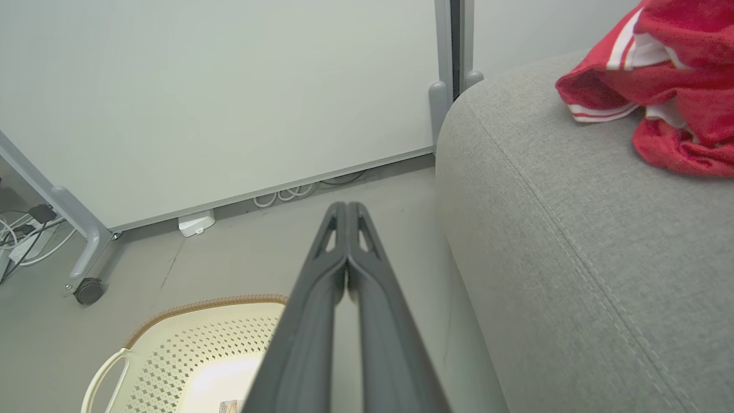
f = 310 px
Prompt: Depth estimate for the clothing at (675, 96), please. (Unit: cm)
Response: 21.5 cm

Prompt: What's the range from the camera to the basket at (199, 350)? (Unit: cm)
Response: 51.8 cm

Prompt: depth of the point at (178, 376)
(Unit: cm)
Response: 50.6 cm

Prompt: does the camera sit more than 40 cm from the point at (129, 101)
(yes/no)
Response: yes

